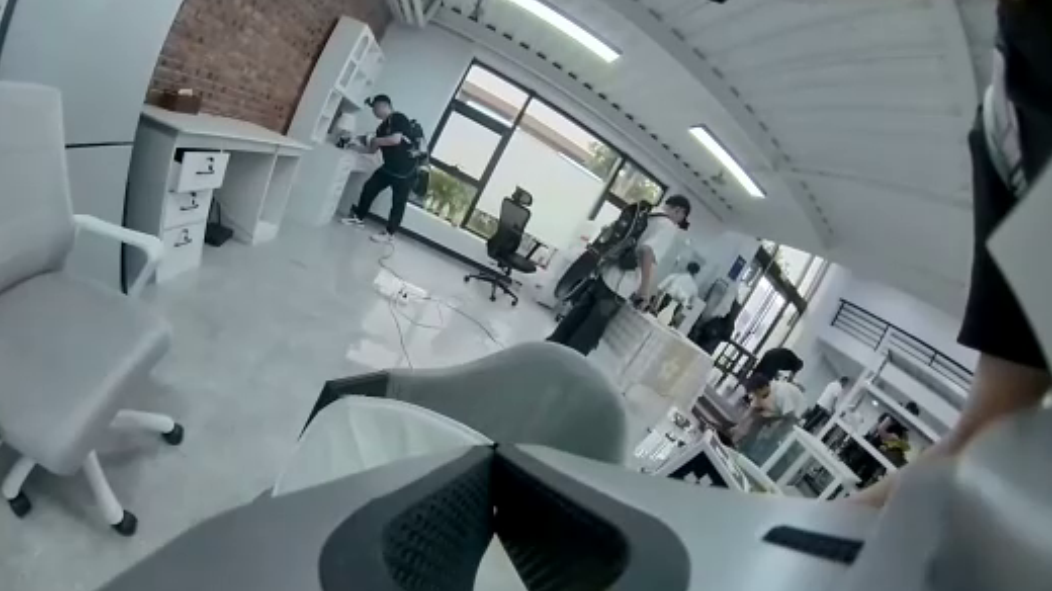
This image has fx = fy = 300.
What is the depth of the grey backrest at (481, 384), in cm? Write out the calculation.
Actual span ~ 40.4 cm
Endpoints: (403, 370), (624, 410)
Apparent span = sqrt((624 - 403)**2 + (410 - 370)**2) = 225 px
Distance = focal length * actual span / apparent span = 300 * 40.4 / 225 = 53.9 cm
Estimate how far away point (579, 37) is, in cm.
192.7
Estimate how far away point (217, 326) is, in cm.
104.2
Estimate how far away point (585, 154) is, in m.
3.946
